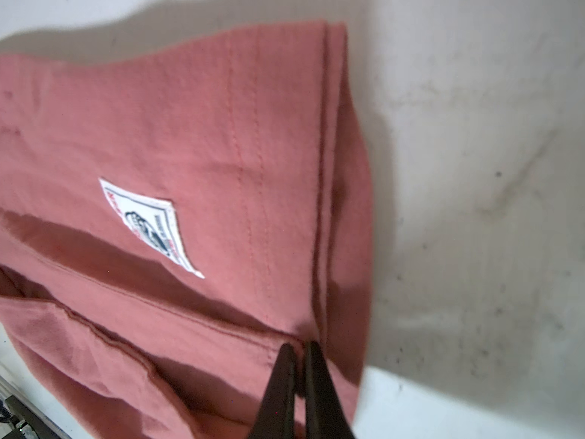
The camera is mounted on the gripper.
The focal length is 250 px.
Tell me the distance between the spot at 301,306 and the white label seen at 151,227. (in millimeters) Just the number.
67
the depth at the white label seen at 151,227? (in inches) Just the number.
4.1
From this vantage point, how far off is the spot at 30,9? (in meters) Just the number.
0.104
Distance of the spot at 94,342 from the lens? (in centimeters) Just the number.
17.8
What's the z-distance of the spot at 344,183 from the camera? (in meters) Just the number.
0.074
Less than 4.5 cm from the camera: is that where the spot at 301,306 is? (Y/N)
N.
